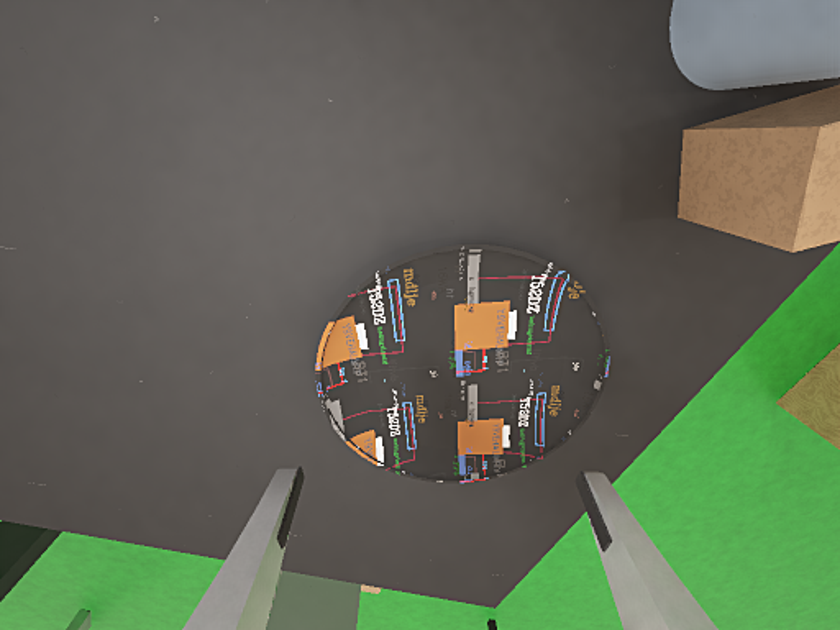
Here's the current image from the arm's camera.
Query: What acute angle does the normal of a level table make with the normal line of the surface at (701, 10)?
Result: 88°
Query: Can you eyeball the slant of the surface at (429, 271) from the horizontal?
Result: 22°
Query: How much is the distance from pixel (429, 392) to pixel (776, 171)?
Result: 24.5 cm
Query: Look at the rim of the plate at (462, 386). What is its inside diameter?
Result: 22.1 cm
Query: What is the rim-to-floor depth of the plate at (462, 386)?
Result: 1.4 cm
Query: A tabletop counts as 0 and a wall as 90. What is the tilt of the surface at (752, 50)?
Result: 88°
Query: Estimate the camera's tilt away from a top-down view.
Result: 27°
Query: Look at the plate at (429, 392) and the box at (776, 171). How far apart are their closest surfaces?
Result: 7.5 cm
